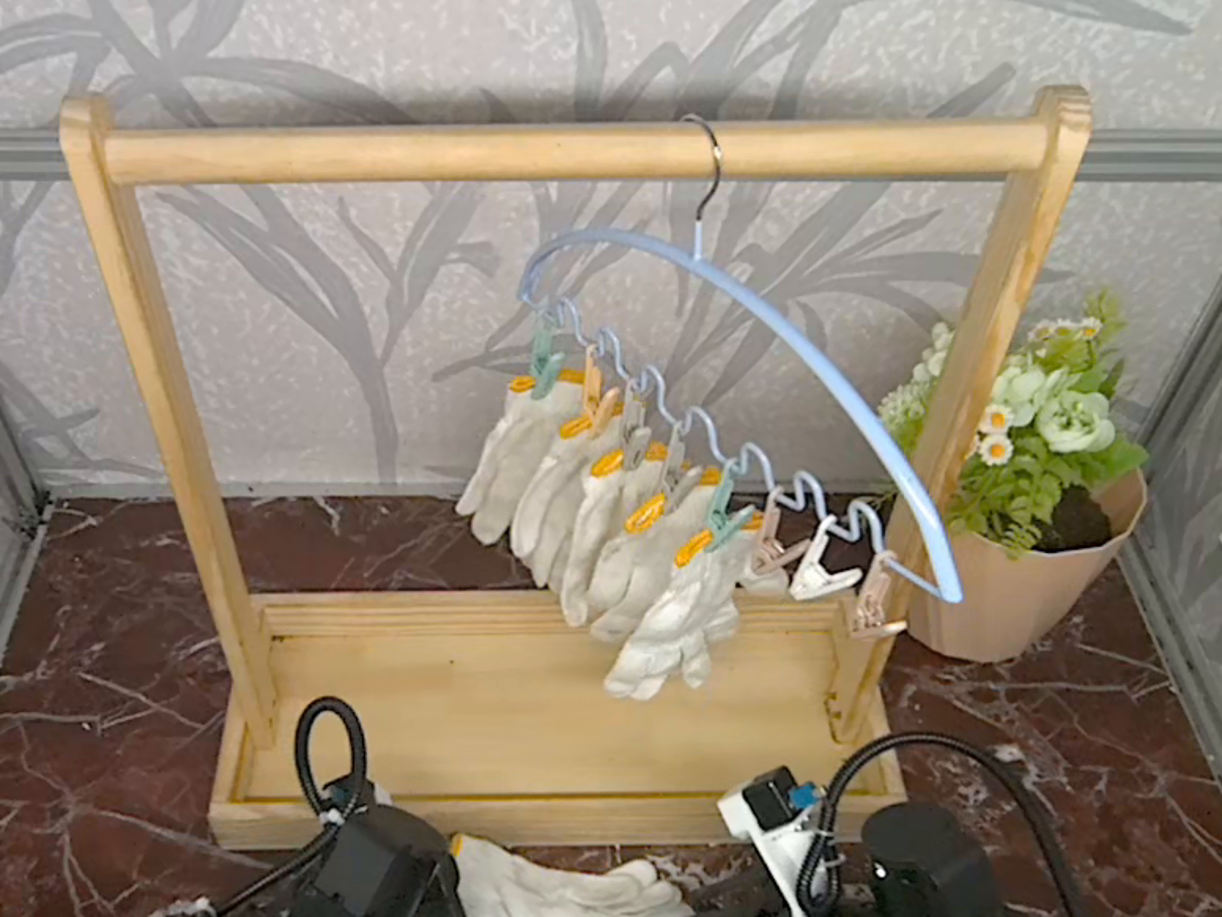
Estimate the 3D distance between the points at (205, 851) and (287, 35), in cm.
66.0
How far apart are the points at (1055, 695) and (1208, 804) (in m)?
0.151
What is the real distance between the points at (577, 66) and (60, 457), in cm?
67.9
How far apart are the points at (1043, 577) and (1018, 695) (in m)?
0.145
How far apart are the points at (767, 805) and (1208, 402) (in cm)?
72.6
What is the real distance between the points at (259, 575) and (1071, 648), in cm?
79.3
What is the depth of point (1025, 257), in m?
0.656
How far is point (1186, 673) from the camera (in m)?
1.124
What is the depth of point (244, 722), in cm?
99.2
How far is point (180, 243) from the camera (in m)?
1.042
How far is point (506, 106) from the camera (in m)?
0.949
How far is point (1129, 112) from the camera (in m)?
0.957
